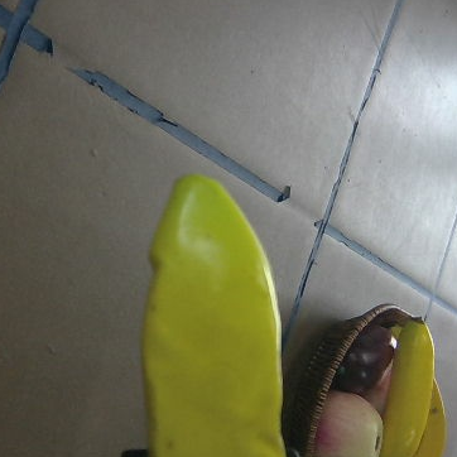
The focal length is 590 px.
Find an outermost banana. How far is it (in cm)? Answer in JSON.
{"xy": [412, 380], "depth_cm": 61.1}
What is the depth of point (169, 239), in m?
0.179
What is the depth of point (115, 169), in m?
0.383
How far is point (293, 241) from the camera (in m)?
0.563
